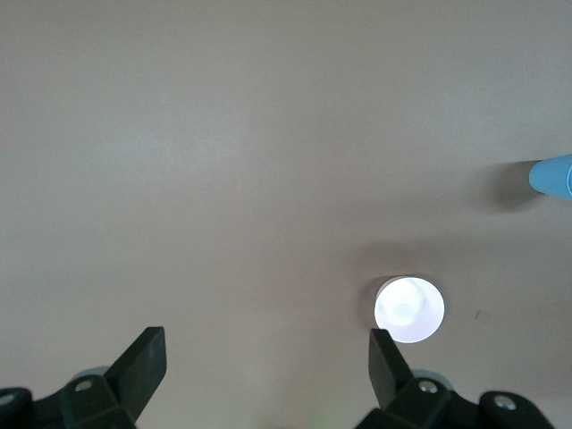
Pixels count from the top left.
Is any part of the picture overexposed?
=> Yes, the inside of the white cup.
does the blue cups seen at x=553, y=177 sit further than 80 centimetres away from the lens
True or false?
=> false
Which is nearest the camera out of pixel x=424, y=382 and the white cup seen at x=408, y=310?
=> pixel x=424, y=382
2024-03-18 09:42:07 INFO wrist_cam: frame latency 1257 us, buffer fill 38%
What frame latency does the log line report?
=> 1257 us
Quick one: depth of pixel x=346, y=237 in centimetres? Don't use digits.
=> sixty-two centimetres
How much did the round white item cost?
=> The photo doesn't show its price, so I can't tell.
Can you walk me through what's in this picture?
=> A plain, pale greyish surface fills most of the view. A round white cup sits near the lower right, and a light blue cup-like object is cut off by the right edge. Two black gripper fingers with metal screws reach in from the bottom.
